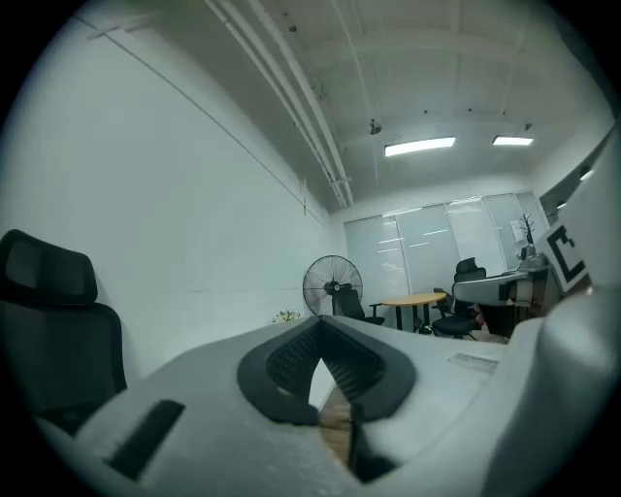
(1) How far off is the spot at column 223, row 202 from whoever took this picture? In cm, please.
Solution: Approximately 80.1 centimeters.
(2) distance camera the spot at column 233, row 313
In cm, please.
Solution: It's roughly 73.5 centimeters from the lens.
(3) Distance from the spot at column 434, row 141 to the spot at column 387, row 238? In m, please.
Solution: About 1.812 meters, straight-line.
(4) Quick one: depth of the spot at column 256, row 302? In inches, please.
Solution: It's 36.2 inches away.
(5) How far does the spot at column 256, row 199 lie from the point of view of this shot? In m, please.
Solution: Looks like 1.093 meters.
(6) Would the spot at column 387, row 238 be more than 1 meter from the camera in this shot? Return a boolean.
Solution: true
